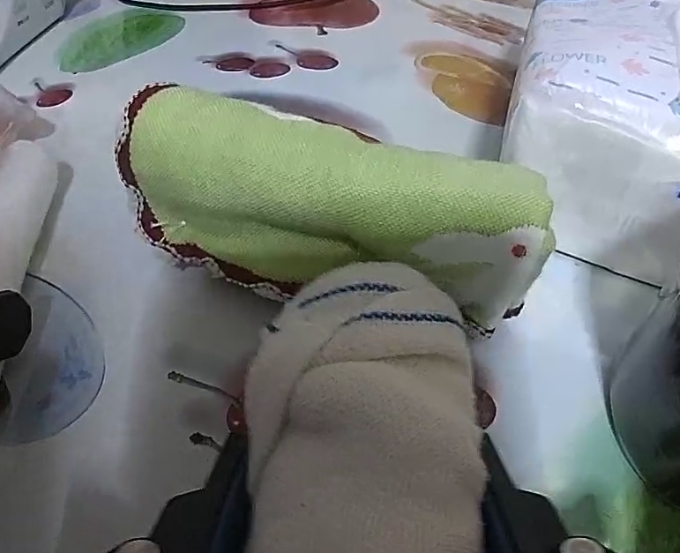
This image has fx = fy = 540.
- the point at <562, 2> observed depth: 18.4 cm
- the point at <130, 55> distance from lens: 27.4 cm
- the point at <172, 200> range from camera: 13.8 cm
- Distance (the point at <130, 55>, the point at <172, 200>): 18.8 cm
- nearest to cam (the point at <487, 187>|the point at <280, 242>): The point at <487, 187>
- the point at <541, 244> depth from viewpoint: 11.2 cm
